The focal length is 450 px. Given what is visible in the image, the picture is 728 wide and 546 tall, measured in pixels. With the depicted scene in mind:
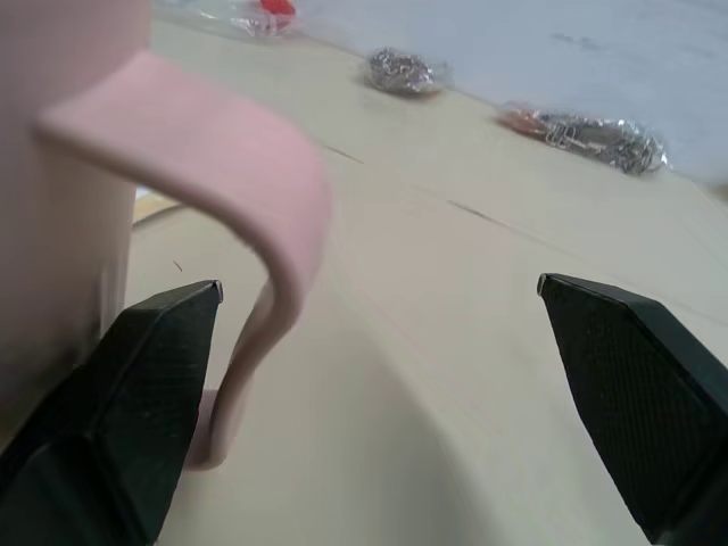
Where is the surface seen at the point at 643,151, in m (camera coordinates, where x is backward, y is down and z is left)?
(-0.447, -0.121, -0.293)

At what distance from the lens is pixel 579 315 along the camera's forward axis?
84mm

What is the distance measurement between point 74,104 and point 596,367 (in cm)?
8.7

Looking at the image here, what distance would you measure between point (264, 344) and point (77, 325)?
2.8 cm

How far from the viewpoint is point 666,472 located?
0.06 m

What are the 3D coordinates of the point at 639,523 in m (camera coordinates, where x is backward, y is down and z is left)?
(-0.066, 0.038, -0.043)

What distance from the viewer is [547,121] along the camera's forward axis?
46.2cm

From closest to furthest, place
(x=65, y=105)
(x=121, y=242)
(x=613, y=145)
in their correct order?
(x=65, y=105)
(x=121, y=242)
(x=613, y=145)

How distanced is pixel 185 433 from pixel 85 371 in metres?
0.02

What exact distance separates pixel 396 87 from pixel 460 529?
1.455 ft

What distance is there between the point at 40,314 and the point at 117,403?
0.056 feet

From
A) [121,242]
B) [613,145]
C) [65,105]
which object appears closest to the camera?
[65,105]

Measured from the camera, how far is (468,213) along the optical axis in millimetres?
269

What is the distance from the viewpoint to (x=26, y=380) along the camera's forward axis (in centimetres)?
6.4

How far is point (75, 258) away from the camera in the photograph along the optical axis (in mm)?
62

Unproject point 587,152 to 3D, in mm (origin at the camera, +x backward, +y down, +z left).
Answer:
(-453, -121, -239)

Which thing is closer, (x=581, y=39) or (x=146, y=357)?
(x=146, y=357)

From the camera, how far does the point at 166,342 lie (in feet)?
0.23

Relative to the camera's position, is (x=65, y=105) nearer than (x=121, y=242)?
Yes

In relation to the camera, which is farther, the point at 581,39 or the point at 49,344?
the point at 581,39

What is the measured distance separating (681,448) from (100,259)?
3.40 inches

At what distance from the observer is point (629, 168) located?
0.45m

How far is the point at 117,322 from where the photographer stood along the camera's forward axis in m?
0.07
